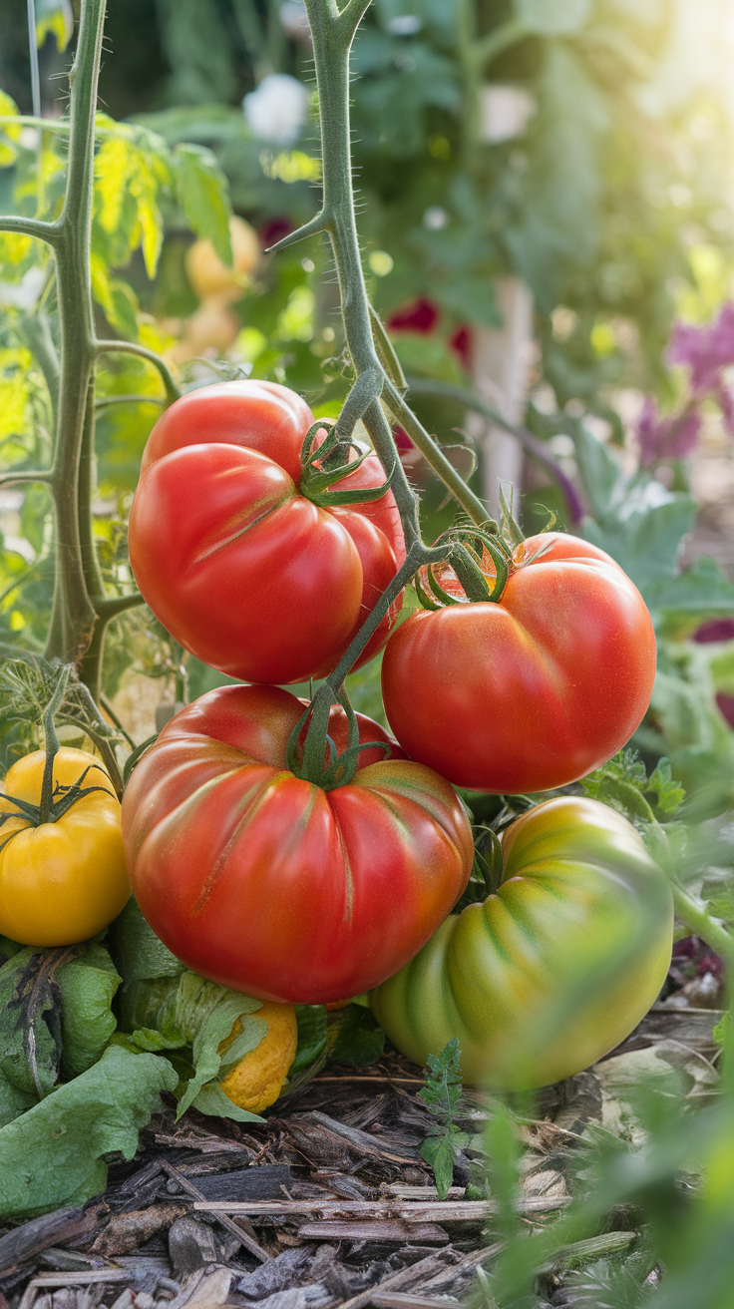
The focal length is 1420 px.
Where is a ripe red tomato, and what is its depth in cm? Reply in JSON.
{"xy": [286, 851], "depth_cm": 39.1}
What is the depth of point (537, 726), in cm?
41.0
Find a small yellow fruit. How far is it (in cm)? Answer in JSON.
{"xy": [263, 1060], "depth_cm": 42.8}
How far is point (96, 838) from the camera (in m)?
0.44
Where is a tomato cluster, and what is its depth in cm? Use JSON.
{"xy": [364, 796], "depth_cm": 41.0}
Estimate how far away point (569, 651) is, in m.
0.41
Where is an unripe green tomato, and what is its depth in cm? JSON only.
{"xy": [541, 953], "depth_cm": 42.2}
